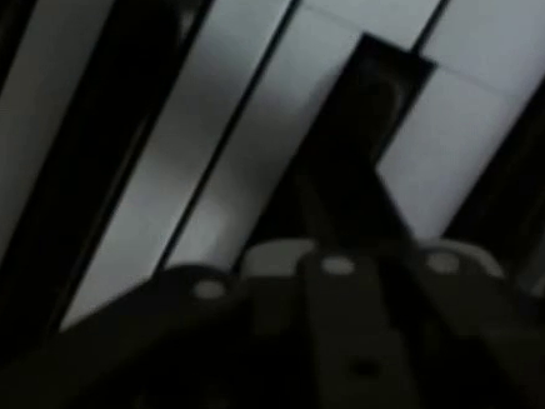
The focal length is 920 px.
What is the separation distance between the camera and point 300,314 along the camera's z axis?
0.117 meters

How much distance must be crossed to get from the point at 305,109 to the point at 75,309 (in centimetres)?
6.5

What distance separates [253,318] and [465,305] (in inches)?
1.07

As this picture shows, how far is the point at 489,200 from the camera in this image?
0.180 m

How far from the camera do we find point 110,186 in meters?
0.176

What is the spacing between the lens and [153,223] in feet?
0.600

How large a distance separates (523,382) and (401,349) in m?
0.013

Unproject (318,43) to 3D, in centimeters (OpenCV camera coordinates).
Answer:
(0.8, -2.9, 16.6)

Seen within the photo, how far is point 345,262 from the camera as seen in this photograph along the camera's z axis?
0.131 meters

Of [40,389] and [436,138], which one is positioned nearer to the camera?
[40,389]

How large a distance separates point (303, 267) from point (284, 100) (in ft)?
0.168

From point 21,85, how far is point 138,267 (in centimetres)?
4.5

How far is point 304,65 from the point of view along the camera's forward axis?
6.62 inches

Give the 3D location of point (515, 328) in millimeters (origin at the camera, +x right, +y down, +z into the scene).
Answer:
(28, 14, 112)

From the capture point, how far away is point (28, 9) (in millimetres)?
159

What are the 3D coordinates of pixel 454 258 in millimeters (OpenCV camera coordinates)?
(25, 7, 133)

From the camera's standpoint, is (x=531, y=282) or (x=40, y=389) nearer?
(x=40, y=389)

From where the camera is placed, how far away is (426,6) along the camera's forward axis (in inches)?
6.45

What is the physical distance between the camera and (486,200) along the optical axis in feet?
0.592

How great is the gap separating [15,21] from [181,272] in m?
0.066
